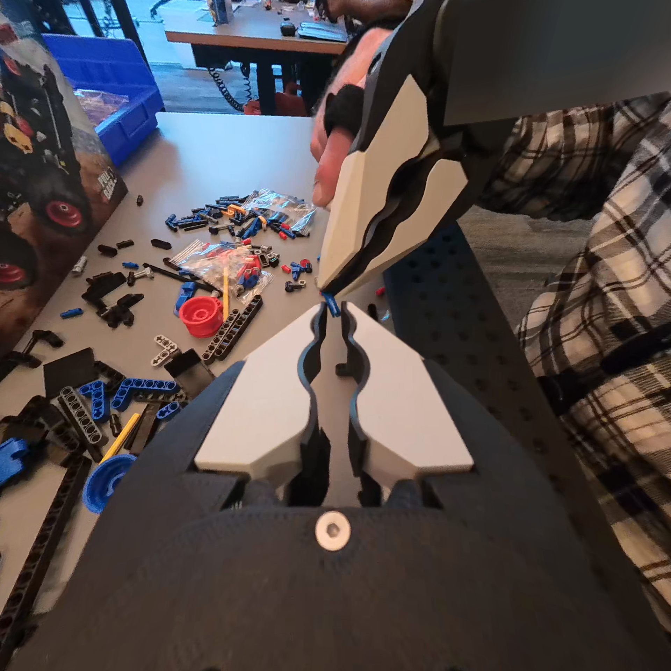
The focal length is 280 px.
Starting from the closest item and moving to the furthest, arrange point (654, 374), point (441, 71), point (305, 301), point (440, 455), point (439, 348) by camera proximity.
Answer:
point (440, 455) < point (441, 71) < point (654, 374) < point (439, 348) < point (305, 301)

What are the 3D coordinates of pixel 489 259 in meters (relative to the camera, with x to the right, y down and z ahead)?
(0.804, -0.398, 1.468)

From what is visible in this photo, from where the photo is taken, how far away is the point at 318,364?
0.363ft

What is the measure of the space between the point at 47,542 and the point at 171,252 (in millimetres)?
252

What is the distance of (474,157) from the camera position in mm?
158

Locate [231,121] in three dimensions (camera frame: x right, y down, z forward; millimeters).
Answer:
(-190, -392, 516)

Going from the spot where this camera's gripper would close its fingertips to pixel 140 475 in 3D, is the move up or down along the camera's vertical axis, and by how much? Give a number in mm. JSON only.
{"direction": "down", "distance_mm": 46}

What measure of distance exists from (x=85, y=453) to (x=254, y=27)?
6.057 ft

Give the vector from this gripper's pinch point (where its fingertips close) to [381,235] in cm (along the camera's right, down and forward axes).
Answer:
(2.5, -3.9, 0.1)

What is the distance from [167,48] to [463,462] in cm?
520.9

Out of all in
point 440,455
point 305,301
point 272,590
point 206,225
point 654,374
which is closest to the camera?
point 272,590

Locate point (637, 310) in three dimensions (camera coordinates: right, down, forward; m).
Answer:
(0.188, -0.016, 0.176)

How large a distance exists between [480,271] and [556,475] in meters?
0.183

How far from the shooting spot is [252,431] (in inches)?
2.79

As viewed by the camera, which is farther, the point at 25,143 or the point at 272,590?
the point at 25,143

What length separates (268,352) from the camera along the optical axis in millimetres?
99

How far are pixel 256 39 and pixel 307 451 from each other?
1696 millimetres

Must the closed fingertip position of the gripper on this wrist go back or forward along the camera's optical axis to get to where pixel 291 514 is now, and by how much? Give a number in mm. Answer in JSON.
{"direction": "back", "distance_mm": 100}

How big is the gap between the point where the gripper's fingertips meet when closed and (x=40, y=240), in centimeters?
28.7

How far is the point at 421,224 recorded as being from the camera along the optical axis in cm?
15.3

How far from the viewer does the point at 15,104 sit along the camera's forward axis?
23.0cm

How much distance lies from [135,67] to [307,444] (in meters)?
0.644

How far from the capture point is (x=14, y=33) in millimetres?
229

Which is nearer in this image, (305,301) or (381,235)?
(381,235)

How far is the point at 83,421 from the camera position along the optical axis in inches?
7.52

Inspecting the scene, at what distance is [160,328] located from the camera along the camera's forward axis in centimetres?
24.6

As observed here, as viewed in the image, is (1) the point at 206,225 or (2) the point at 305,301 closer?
(2) the point at 305,301
